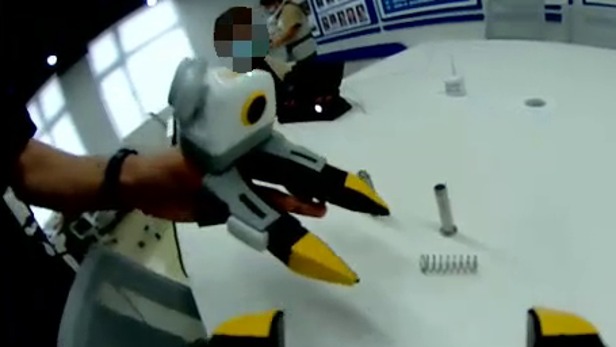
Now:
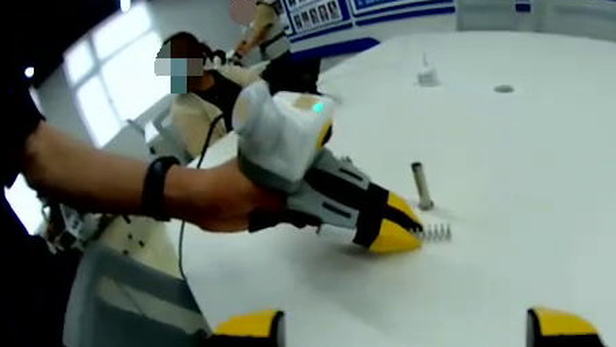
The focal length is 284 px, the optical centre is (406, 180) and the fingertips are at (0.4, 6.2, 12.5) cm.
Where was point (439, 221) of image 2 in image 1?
[465, 251]
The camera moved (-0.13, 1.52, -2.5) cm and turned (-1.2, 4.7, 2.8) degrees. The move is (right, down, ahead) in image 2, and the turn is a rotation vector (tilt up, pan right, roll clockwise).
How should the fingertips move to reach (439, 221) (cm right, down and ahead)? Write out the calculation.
Match in image 1: (465, 251)
Lens distortion: small
Without the rotation = (465, 251) rotated by (1.2, -4.7, -2.8) degrees = (444, 241)
Parallax in y = 241 - 221 = 20 px
Pixels from centre = 241 - 180 = 61 px
Depth = (focal length × move down - pixels from centre × move ahead) / parallax = (284 × 1.52 - 61 × (-2.5)) / 20 = (431.68 - (-152.5)) / 20 = 584.18 / 20 = 29.2 cm
Right of the camera = (x - centre x) × depth / focal length = (439 - 406) × 29.2 / 284 = 3.4 cm
Down from the camera = (y - centre y) × depth / focal length = (221 - 180) × 29.2 / 284 = 4.2 cm
From the fingertips = (right, down, depth) - fingertips = (3.4, 4.2, 29.2) - (0.4, 6.2, 12.5) = (3.0, -2.0, 16.7) cm
Would the fingertips close on that exact spot? no
